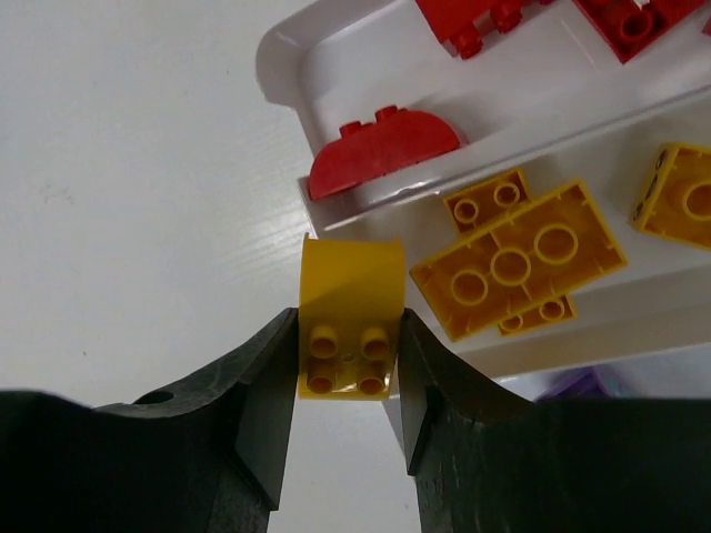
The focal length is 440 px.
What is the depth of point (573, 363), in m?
0.164
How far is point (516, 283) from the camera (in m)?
0.146
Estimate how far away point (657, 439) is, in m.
0.032
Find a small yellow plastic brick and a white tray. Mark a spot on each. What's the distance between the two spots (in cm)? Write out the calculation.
Small yellow plastic brick: at (351, 300), depth ≈ 13.6 cm
White tray: at (547, 86), depth ≈ 16.9 cm
Gap in the image plane ≈ 11.0 cm
Depth gap = 16.9 − 13.6 = 3.3 cm
Total distance = √(gap in the image plane² + depth gap²) = √(11.0² + 3.3²) = 11.5 cm
